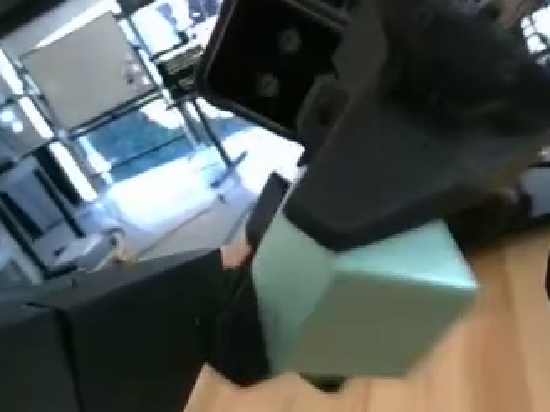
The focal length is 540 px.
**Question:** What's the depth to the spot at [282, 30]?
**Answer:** 185 millimetres

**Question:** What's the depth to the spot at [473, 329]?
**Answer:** 391 millimetres

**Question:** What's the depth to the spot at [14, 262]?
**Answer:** 3489 millimetres

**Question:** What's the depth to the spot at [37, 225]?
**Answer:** 4165 millimetres

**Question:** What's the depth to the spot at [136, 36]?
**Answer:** 4459 millimetres

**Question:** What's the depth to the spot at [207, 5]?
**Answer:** 4356 millimetres

